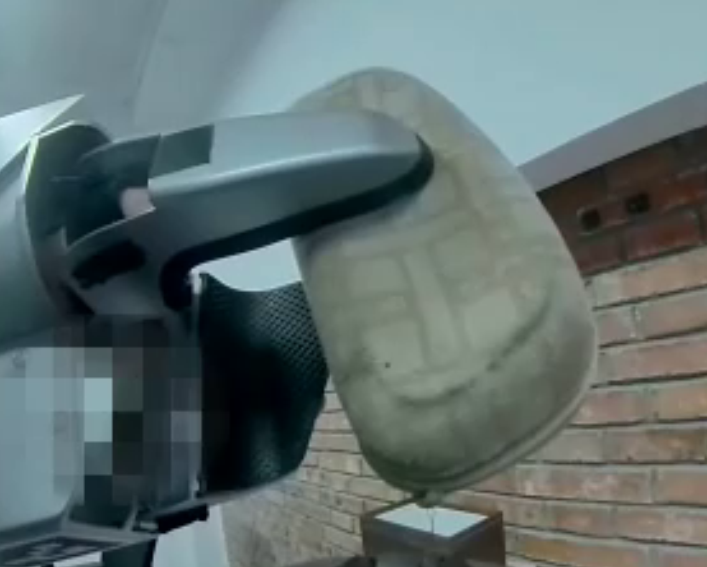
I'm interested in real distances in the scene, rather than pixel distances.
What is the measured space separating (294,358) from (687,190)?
0.573 m

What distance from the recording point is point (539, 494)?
20.34 inches

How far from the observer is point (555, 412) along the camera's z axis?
97 mm

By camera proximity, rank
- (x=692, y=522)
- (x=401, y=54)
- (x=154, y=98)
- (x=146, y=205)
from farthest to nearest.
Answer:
1. (x=154, y=98)
2. (x=401, y=54)
3. (x=692, y=522)
4. (x=146, y=205)

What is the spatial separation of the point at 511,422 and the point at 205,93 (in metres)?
2.773

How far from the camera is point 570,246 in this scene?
22.18 inches

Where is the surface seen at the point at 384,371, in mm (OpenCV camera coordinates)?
(9, 25, 109)

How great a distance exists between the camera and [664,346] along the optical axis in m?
0.414

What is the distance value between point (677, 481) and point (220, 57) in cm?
269.7

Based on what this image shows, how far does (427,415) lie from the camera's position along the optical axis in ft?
0.330

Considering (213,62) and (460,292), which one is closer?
(460,292)

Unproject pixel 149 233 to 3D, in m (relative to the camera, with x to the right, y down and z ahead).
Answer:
(-0.067, -0.018, 0.125)

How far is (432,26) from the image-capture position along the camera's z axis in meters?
0.712

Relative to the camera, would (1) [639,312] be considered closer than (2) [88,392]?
No

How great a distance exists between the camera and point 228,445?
14.0 cm

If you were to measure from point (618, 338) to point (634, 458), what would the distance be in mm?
177

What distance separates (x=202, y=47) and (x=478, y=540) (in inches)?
98.39

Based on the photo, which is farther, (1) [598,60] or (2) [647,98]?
(1) [598,60]

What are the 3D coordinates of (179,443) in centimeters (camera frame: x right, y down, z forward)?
(-6.6, 5.6, 13.1)

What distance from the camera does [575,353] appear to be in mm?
99

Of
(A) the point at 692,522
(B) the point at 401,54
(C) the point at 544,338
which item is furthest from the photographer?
(B) the point at 401,54

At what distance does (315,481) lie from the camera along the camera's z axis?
1.114 metres

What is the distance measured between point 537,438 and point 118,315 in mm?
148
